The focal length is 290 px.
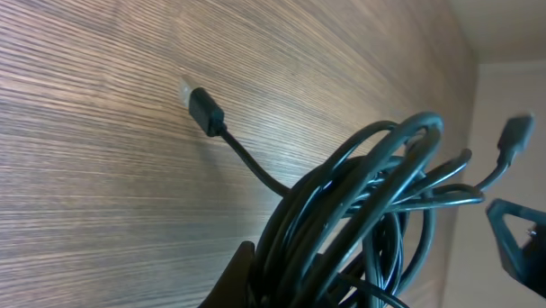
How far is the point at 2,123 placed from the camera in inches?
5.81

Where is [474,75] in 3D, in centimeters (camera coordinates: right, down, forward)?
(57.4, -22.4, 82.5)

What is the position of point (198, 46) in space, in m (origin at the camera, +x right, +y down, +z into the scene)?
(-0.056, -0.081, 0.220)

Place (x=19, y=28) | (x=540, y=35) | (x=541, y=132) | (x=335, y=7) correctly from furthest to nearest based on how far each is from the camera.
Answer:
(x=541, y=132)
(x=540, y=35)
(x=335, y=7)
(x=19, y=28)

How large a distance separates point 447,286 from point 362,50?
77.2 centimetres

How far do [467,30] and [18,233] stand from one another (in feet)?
2.90

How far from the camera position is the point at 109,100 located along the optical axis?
18.1 centimetres

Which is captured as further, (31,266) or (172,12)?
(172,12)

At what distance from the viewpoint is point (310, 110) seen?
0.32 meters

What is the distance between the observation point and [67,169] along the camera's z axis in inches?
6.66

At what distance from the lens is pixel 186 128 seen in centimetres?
22.0

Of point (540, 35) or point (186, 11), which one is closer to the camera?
point (186, 11)

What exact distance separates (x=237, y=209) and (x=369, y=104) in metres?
0.26

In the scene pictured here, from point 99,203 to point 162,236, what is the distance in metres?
0.05

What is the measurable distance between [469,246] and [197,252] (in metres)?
0.85

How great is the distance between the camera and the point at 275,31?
0.899 feet

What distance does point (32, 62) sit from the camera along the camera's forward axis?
0.504 ft

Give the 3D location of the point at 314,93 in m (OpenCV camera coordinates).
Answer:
(0.046, -0.067, 0.324)

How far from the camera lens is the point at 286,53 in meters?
0.29

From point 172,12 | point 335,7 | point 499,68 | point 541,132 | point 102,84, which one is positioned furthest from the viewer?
point 499,68

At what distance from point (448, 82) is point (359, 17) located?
1.331 ft

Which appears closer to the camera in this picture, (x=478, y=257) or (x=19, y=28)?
(x=19, y=28)

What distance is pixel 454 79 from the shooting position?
2.266 ft
